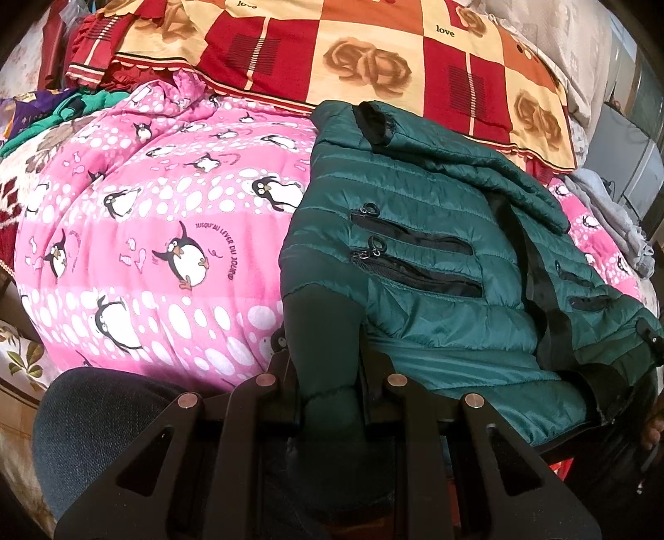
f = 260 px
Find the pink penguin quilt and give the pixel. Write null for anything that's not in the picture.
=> (157,232)
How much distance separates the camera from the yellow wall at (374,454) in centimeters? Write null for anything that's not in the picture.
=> null
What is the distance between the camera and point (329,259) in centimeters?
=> Approximately 12.7 centimeters.
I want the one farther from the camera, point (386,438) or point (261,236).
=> Point (261,236) is deeper.
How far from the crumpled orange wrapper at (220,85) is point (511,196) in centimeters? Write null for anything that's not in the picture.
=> null
